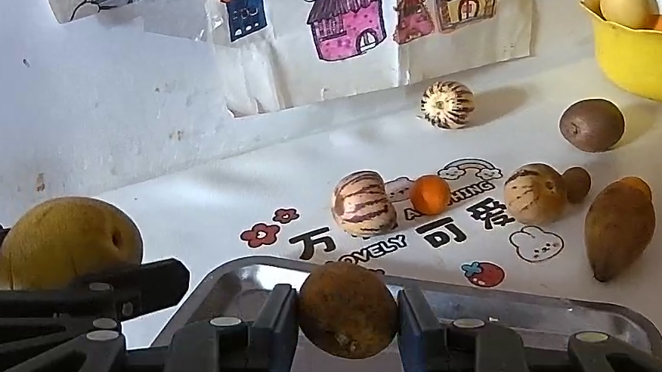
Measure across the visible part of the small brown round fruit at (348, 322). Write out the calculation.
Real span ≈ 2.4 cm
Endpoints: (348, 263), (348, 358)
Span in the image = 358 - 263 = 95 px
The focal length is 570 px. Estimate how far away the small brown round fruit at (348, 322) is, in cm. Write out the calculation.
Distance from the camera = focal length × real span / span in the image = 570 × 2.4 / 95 = 14.4 cm
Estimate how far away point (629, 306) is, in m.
0.34
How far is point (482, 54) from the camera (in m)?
0.63
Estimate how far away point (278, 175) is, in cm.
52.8
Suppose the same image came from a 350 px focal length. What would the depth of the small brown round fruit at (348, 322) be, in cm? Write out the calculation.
Distance from the camera = focal length × real span / span in the image = 350 × 2.4 / 95 = 8.8 cm
